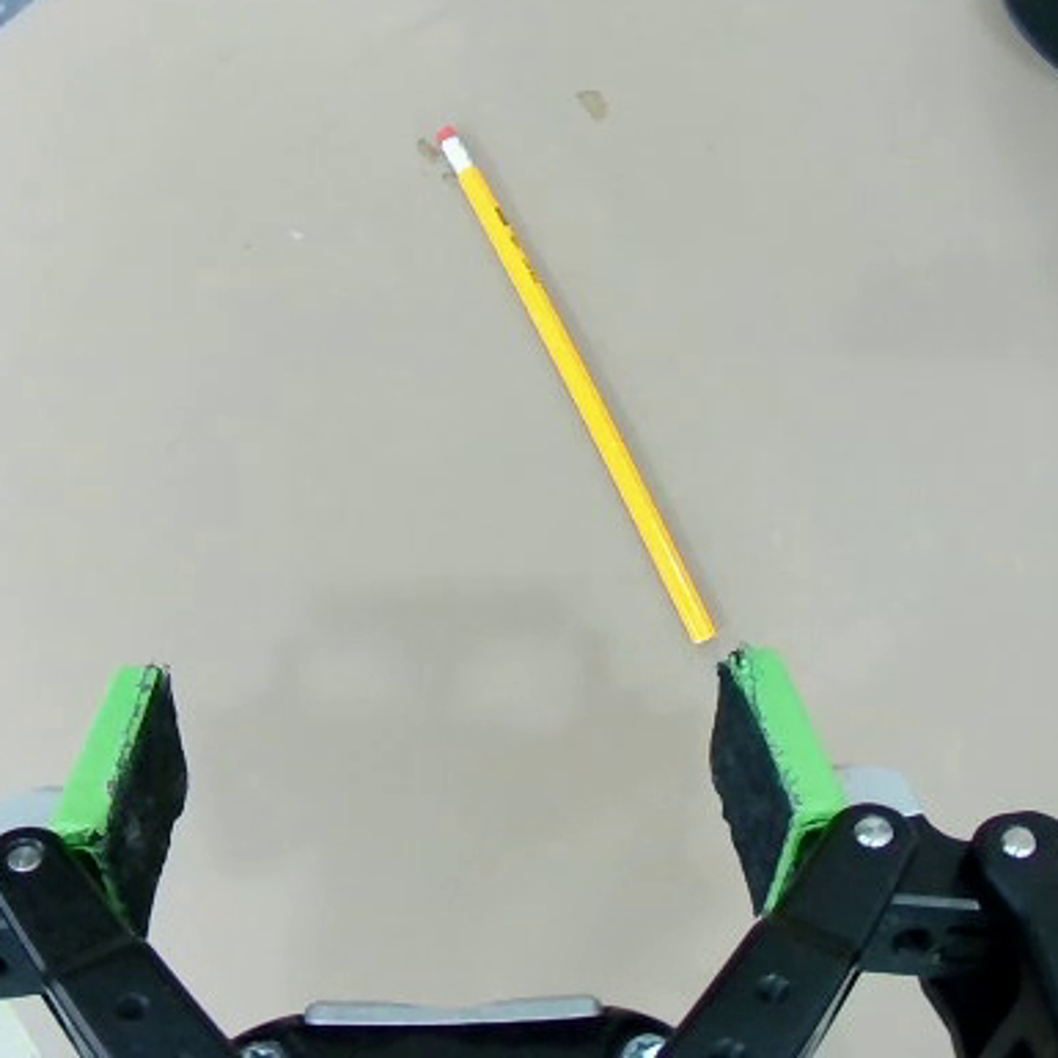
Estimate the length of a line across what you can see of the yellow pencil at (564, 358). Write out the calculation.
Physical size ≈ 18.3 cm
Endpoints: (448, 131), (707, 637)
Apparent size = √((707 − 448)² + (637 − 131)²) = 568 px
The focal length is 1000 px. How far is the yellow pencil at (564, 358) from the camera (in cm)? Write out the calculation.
Distance from the camera = focal length × physical size ÷ apparent size = 1000 × 18.3 ÷ 568 = 32.2 cm
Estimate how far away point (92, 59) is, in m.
0.373
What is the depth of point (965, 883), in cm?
9.5
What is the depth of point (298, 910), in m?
0.308
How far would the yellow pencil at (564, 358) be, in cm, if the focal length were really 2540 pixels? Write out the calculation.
Distance from the camera = focal length × physical size ÷ apparent size = 2540 × 18.3 ÷ 568 = 81.8 cm
